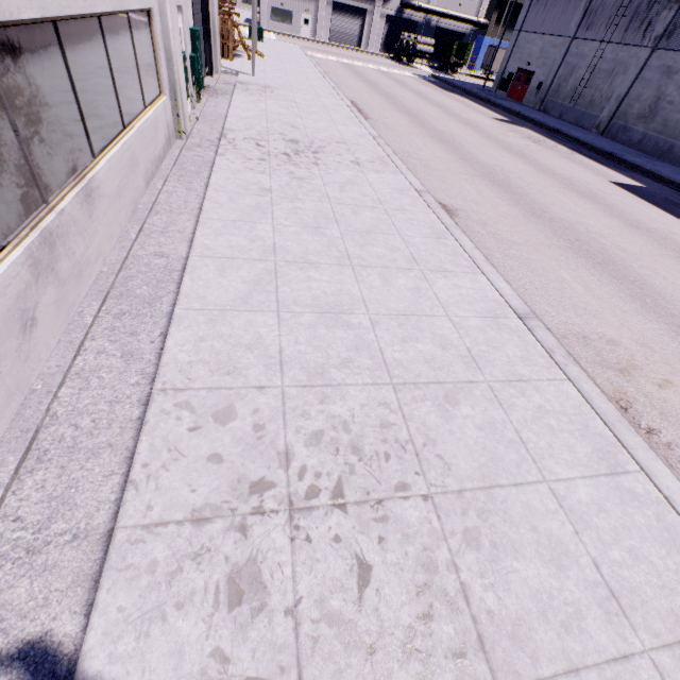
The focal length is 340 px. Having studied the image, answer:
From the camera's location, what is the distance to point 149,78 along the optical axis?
701cm

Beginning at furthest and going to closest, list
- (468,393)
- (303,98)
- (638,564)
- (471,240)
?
1. (303,98)
2. (471,240)
3. (468,393)
4. (638,564)

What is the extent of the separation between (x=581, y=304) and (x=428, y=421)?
503 centimetres

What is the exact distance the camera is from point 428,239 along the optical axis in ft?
22.6

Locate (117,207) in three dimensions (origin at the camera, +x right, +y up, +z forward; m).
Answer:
(-3.37, 2.00, 5.15)

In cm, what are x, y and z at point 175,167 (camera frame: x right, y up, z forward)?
(-372, 391, 770)

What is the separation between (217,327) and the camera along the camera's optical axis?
409cm

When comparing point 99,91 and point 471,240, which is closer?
point 99,91

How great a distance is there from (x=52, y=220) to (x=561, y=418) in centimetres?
600

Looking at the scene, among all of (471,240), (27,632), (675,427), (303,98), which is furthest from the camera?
(303,98)

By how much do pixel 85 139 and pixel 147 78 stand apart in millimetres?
3665

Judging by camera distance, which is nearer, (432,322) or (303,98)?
(432,322)

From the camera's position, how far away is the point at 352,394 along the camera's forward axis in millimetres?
3707

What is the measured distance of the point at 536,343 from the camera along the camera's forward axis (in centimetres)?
496

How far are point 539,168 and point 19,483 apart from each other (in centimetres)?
1836

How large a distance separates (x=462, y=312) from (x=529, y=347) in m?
1.05

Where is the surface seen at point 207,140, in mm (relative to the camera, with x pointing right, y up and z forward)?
(-3657, 5507, 9398)

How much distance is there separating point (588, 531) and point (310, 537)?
2.49 metres

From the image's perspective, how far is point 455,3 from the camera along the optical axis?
50.1m

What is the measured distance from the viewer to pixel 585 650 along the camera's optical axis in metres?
2.41

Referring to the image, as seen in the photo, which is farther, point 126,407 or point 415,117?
point 415,117

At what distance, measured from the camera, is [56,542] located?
2459 millimetres

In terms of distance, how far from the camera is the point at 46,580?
2.30 meters
